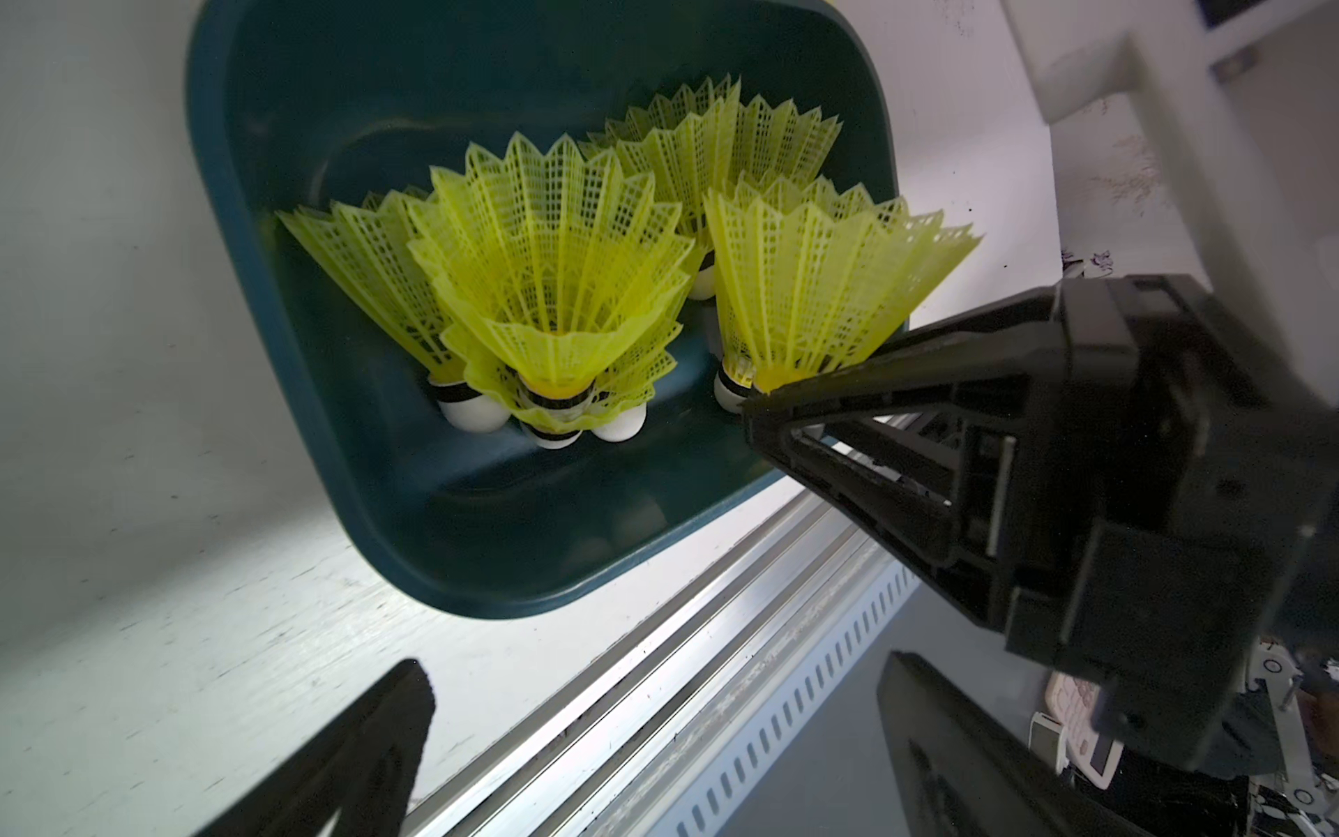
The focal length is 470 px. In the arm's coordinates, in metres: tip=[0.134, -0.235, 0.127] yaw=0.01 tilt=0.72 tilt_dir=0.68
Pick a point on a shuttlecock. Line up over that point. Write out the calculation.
Shuttlecock: at (830, 263)
Where the gripper would land: (568, 595)
Gap right in the image ≈ 0.067 m
Gap up in the image ≈ 0.089 m
Image right, in the arm's axes = (cos(yaw), sin(yaw)) = (cos(0.01), sin(0.01)) = (1.000, 0.010)
Image up, in the arm's axes = (-sin(yaw), cos(yaw)) = (-0.010, 1.000)
Move = gap right · image right + gap up · image up = 0.067 · (1.000, 0.010) + 0.089 · (-0.010, 1.000) = (0.066, 0.090) m
Target = tip + move = (0.134, -0.235) + (0.066, 0.090) = (0.200, -0.145) m
Length of the move = √(0.066² + 0.090²) = 0.112 m
Lined up before the move (within 0.02 m)? 0.112 ≥ 0.02, so no
